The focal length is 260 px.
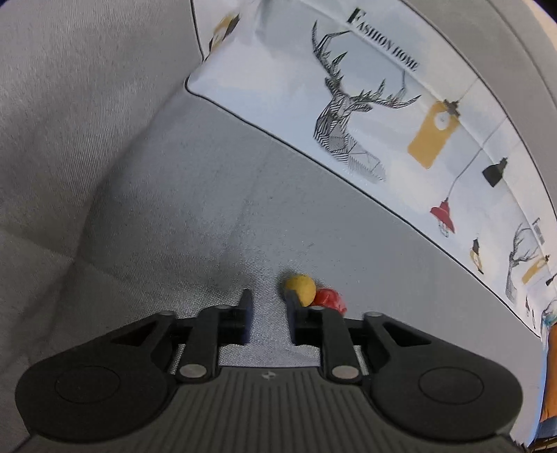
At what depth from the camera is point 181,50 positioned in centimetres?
16.1

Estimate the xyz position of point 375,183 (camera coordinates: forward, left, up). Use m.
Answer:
(0.329, -0.140, 0.067)

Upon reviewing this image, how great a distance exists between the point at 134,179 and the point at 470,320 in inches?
20.12

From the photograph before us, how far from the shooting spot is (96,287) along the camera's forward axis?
15.4cm

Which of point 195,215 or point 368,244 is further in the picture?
point 368,244

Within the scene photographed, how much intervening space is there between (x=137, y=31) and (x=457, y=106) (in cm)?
43.9

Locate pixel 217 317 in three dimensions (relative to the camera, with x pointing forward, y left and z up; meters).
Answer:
(0.096, 0.021, -0.033)

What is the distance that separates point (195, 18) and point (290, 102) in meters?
0.18

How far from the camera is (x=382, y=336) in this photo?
77 millimetres

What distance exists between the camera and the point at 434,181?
376 millimetres

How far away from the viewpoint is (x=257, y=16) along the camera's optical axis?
262 mm

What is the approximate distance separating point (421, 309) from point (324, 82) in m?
0.34

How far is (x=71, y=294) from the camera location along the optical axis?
0.14m

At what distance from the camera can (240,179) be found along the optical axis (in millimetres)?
240

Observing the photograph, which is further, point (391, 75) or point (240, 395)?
point (391, 75)

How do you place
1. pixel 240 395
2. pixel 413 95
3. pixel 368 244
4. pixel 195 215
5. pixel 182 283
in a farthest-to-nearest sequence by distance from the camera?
1. pixel 413 95
2. pixel 368 244
3. pixel 195 215
4. pixel 182 283
5. pixel 240 395

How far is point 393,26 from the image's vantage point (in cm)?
24.4

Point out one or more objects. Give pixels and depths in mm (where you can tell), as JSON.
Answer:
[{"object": "yellow fruit", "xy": [301, 289]}, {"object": "printed cloth", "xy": [366, 114], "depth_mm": 333}, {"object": "red fruit", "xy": [329, 299], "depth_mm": 207}, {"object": "grey fabric seat", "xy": [216, 215], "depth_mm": 215}]
